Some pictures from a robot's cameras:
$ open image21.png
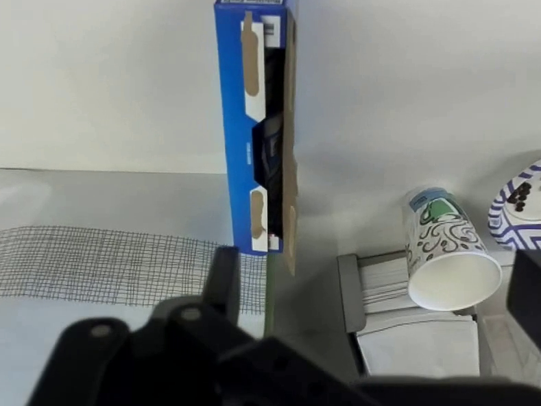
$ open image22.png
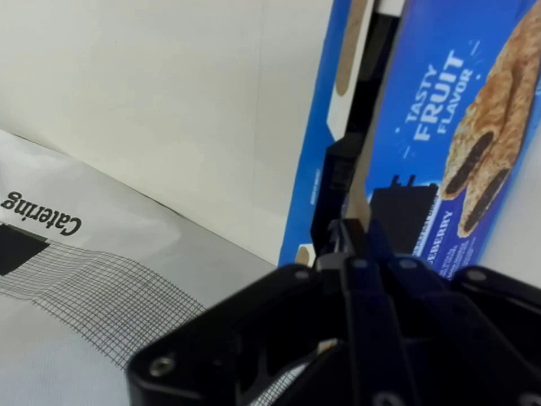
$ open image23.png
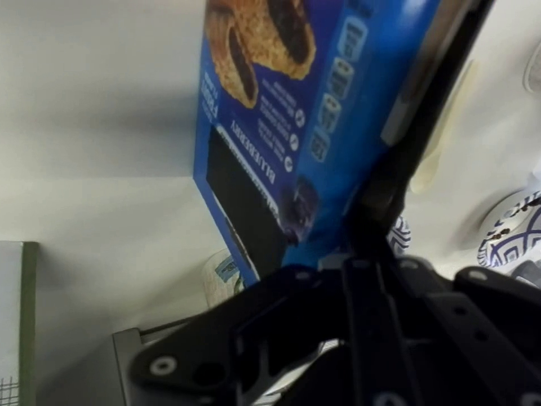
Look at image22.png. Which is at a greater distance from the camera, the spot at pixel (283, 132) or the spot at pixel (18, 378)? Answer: spot at pixel (283, 132)
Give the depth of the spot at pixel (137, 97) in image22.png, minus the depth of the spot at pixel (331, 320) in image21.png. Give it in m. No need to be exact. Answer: -0.23
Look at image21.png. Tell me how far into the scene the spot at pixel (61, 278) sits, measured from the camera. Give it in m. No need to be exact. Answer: 0.43
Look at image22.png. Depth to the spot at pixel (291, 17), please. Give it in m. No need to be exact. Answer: 0.31
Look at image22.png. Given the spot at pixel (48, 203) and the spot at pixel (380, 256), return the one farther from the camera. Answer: spot at pixel (48, 203)
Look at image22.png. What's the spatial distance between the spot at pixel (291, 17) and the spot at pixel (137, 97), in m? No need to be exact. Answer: 0.18
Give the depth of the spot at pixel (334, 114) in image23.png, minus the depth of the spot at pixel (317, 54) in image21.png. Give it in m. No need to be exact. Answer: -0.31
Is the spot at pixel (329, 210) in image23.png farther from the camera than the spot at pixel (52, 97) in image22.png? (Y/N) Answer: N
